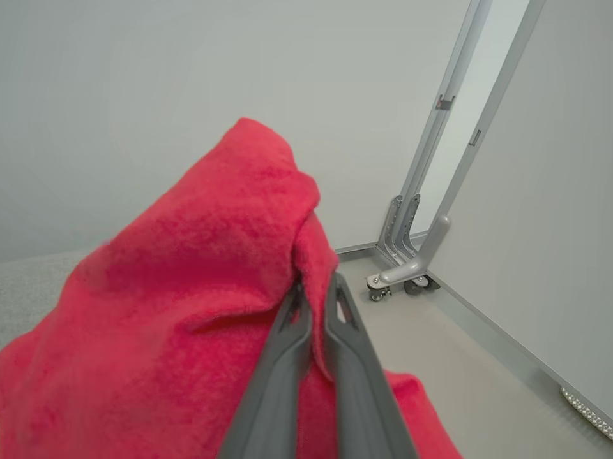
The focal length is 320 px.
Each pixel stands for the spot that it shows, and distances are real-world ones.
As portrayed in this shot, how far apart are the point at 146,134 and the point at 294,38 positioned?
280 millimetres

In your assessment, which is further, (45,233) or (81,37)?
(45,233)

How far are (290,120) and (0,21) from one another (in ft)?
1.31

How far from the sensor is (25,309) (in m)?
0.25

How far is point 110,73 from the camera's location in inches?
18.29

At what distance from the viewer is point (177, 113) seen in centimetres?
52.3

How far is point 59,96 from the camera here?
1.488 ft

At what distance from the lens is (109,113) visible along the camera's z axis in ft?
1.60

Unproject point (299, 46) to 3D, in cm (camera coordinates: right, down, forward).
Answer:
(-1.2, -29.5, 53.3)

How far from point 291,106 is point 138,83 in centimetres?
23.9

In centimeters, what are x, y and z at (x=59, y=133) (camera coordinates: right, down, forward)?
(-36.2, -14.0, 47.4)

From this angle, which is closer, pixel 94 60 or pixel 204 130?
pixel 94 60

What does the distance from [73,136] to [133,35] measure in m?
0.17

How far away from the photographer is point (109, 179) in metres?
0.53

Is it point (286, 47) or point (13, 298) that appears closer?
point (13, 298)

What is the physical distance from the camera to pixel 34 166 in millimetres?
482

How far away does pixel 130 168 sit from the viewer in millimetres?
537

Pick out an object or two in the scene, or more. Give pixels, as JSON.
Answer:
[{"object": "garment", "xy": [193, 280]}]
